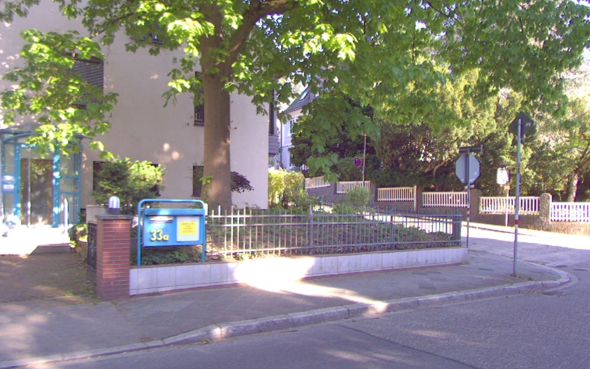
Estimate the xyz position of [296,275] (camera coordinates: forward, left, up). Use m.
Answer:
(8.49, -0.02, -1.63)

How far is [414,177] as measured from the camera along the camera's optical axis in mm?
26919

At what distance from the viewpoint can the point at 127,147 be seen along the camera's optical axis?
1454 centimetres

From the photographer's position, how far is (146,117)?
14886 mm

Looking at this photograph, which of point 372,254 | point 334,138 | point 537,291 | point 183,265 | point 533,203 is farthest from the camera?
point 334,138

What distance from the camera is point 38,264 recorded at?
28.3 ft

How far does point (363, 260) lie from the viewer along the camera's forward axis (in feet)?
31.1

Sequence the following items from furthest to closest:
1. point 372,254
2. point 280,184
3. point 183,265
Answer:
point 280,184
point 372,254
point 183,265

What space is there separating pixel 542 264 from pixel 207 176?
881 cm

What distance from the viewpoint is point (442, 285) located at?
26.7 ft

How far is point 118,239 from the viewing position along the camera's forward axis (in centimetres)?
649

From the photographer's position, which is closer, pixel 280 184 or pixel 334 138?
pixel 280 184

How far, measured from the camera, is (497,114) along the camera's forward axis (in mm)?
26359

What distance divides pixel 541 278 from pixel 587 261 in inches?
165

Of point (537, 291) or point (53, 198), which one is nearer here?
point (537, 291)

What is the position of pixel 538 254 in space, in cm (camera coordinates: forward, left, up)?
(1393, -703, -198)

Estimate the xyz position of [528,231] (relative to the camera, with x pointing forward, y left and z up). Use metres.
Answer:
(21.11, -10.21, -2.02)

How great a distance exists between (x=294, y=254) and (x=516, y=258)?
7.41 meters

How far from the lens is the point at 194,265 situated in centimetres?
726

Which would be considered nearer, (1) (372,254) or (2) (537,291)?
(2) (537,291)

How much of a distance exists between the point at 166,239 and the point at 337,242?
3.89 m

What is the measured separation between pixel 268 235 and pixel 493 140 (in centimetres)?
1822

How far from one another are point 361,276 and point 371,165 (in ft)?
71.9
